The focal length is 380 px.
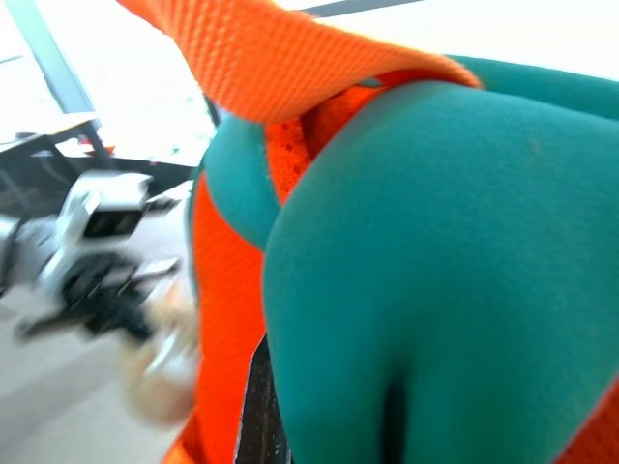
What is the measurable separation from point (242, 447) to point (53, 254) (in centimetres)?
28.0

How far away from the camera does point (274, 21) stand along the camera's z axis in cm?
6.2

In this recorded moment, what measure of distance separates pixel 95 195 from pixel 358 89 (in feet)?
0.867

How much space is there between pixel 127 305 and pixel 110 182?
0.097m

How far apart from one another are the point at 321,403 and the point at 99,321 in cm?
26.2

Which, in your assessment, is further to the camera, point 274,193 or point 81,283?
point 81,283

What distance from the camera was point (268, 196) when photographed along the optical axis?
2.97 inches

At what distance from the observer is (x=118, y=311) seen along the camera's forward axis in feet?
0.885

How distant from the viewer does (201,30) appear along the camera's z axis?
61mm

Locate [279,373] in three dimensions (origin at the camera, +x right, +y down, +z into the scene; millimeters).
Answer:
(-4, 24, 64)

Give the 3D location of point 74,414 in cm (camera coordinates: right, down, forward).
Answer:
(-23.1, 18.4, 37.9)

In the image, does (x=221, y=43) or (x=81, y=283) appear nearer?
(x=221, y=43)

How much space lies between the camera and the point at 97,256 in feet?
0.947

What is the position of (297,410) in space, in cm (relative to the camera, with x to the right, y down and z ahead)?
(-0.1, 2.9, 6.1)

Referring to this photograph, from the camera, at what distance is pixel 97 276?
0.932 ft

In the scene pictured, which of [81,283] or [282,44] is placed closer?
[282,44]

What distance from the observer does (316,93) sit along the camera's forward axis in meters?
0.065

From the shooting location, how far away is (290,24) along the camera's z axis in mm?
62

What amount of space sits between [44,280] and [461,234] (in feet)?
1.000

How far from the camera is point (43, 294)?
0.898ft

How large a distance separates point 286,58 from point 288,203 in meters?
0.024
